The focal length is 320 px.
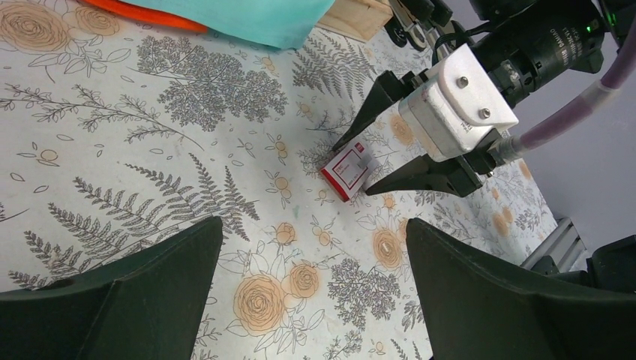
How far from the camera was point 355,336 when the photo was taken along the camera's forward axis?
0.261m

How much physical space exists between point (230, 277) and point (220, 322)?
0.029 meters

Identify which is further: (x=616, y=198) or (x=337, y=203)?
(x=616, y=198)

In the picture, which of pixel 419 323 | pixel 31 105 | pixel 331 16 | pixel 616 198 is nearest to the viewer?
pixel 31 105

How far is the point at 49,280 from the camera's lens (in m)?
0.166

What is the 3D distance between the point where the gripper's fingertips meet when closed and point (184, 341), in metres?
0.069

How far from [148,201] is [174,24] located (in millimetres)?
149

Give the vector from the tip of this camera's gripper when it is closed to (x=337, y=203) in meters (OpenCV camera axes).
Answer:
(0.019, 0.000, 0.156)

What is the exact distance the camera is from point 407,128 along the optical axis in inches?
16.95

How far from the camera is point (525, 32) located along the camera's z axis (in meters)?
0.212

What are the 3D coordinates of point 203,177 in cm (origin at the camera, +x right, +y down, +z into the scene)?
(-8.6, -0.5, 23.8)

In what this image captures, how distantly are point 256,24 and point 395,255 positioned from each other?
26.2 centimetres

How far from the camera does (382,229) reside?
32.8 cm

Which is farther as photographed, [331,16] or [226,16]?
[331,16]

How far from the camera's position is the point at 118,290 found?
7.3 cm

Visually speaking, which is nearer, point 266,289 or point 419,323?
point 266,289

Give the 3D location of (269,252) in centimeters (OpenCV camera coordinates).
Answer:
(-3.8, 5.2, 24.6)

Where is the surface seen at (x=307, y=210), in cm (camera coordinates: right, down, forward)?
(-1.0, 2.3, 28.2)

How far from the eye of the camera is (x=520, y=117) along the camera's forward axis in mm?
697

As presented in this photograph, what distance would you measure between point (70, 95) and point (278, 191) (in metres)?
0.156

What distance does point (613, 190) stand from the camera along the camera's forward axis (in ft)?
2.016

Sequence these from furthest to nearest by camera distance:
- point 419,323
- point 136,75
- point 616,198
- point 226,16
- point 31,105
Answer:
point 616,198
point 419,323
point 226,16
point 136,75
point 31,105

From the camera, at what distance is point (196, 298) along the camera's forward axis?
0.120 metres

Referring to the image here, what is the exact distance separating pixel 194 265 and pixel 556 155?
2.547 feet

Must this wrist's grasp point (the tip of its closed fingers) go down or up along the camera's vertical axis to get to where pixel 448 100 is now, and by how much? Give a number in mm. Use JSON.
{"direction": "up", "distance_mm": 60}

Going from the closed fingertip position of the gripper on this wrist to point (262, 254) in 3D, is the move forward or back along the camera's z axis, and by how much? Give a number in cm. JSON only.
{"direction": "forward", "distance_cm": 9.2}

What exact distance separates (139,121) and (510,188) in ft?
1.856
